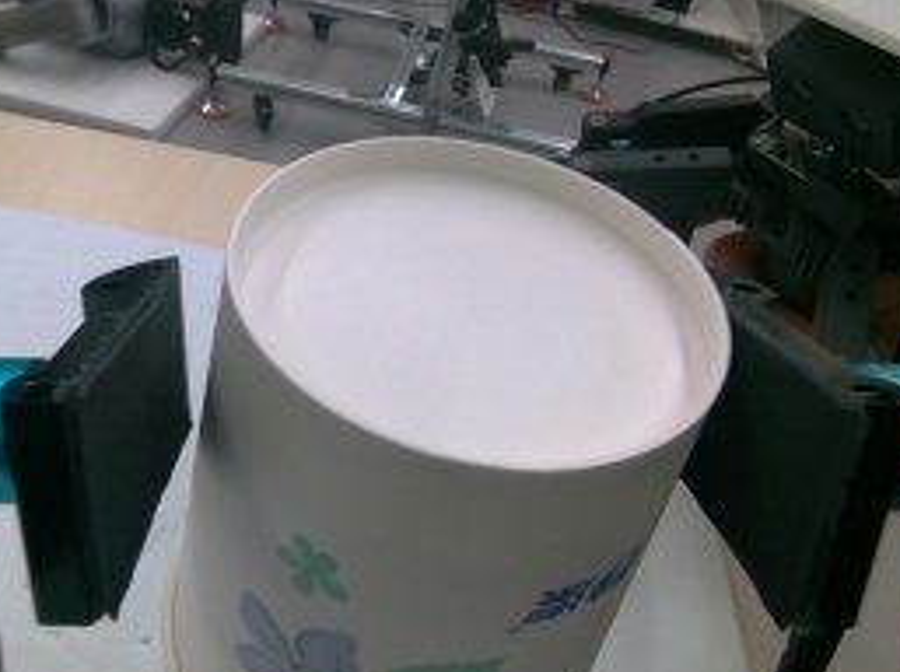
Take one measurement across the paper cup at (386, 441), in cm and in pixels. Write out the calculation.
True span ≈ 5.1 cm
Endpoints: (205, 411), (671, 488)
Span in pixels = √((671 - 205)² + (488 - 411)²) = 472 px
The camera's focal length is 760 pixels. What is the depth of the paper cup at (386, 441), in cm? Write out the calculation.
Distance = focal length · true span / span in pixels = 760 · 5.1 / 472 = 8.2 cm
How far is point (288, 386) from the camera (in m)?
0.072
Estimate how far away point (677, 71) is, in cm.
226.4
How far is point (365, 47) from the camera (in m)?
2.093
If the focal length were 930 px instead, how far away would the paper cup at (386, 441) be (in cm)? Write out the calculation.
Distance = focal length · true span / span in pixels = 930 · 5.1 / 472 = 10.0 cm
